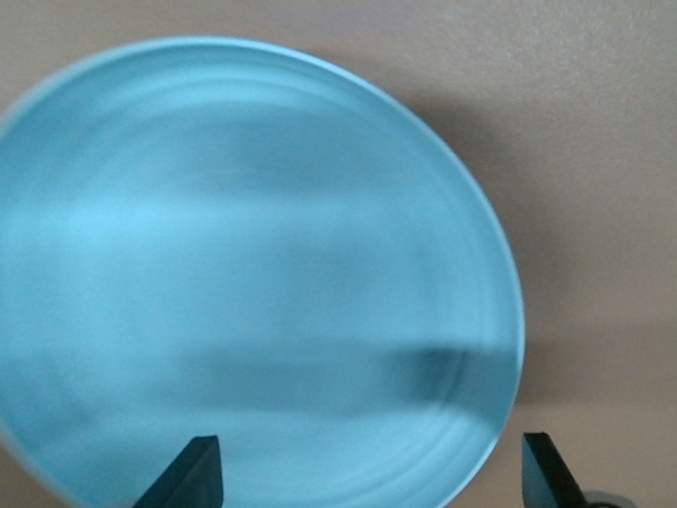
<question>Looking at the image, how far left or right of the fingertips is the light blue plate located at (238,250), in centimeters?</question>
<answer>The lateral offset of the light blue plate located at (238,250) from the gripper fingertips is 5.3 centimeters to the left.</answer>
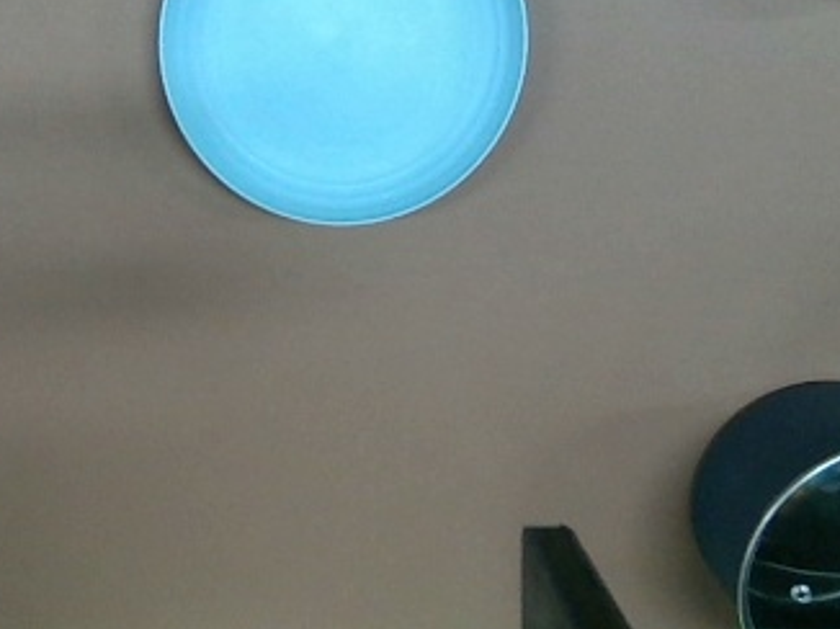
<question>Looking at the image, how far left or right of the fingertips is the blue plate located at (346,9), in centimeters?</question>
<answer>The lateral offset of the blue plate located at (346,9) from the gripper fingertips is 4.2 centimeters to the right.</answer>
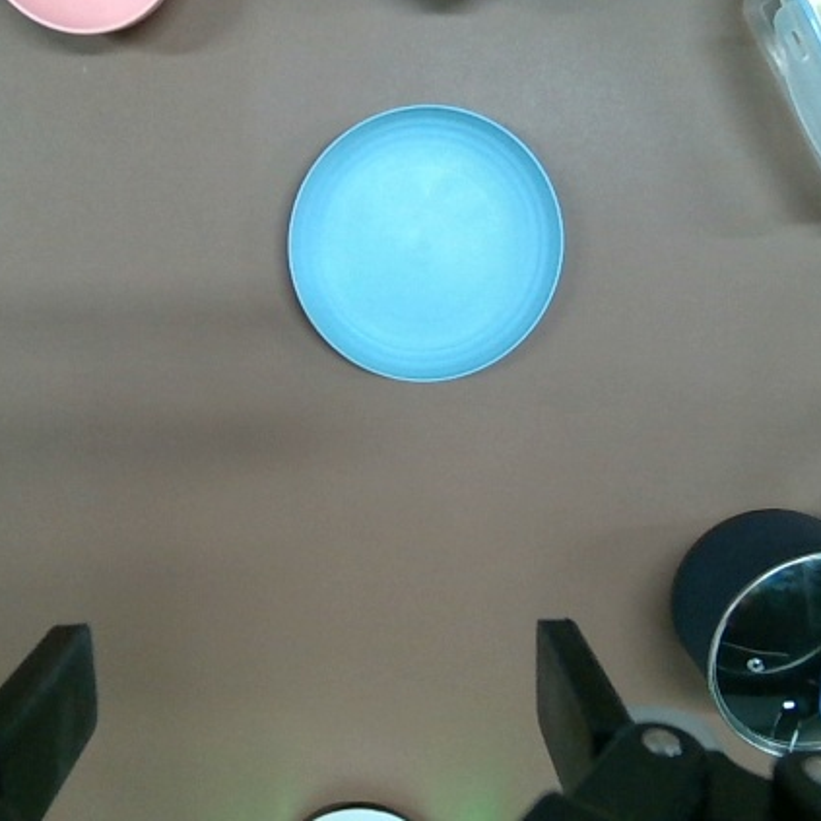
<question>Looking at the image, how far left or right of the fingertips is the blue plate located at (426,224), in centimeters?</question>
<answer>The lateral offset of the blue plate located at (426,224) from the gripper fingertips is 5.8 centimeters to the right.</answer>
